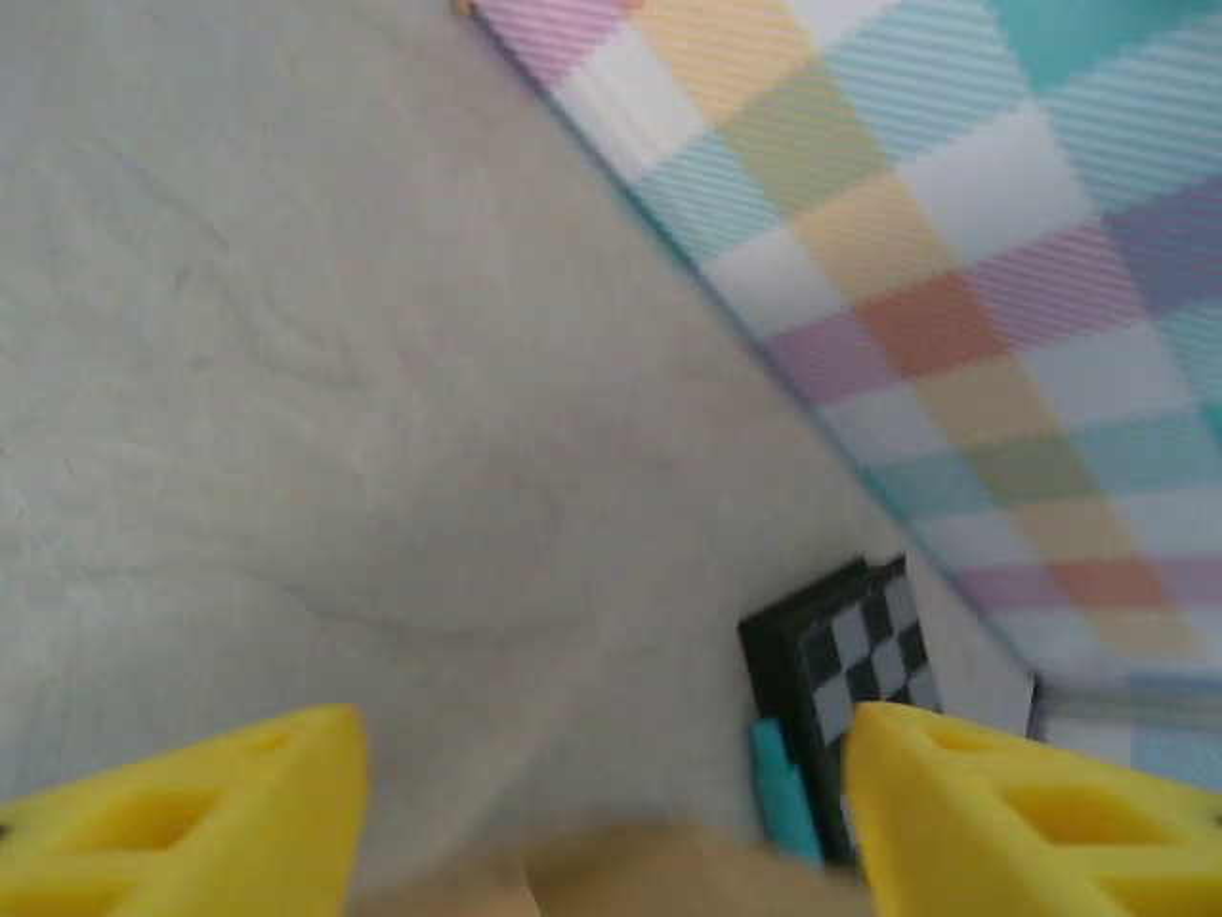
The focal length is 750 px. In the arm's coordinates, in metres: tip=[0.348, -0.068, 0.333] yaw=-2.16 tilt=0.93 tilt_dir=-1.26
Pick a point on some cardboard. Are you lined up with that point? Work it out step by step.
Cardboard: at (642, 870)
Where the gripper would land if lowered straight down: (144, 666)
Offset right in the picture ≈ 0.077 m
Offset up in the picture ≈ -0.045 m
Picture right, in the arm's axes = (cos(yaw), sin(yaw)) = (cos(-2.16), sin(-2.16)) = (-0.556, -0.831)
Picture up, in the arm's axes = (-sin(yaw), cos(yaw)) = (0.831, -0.556)
Move = offset right * picture right + offset up * picture up = 0.077 * (-0.556, -0.831) + (-0.045) * (0.831, -0.556) = (-0.080, -0.039) m
New position = tip + move = (0.348, -0.068) + (-0.080, -0.039) = (0.268, -0.107) m
Length of the move = sqrt((-0.080)^2 + (-0.039)^2) = 0.089 m
Lined up (within 0.02 m)? 0.089 >= 0.02, so no
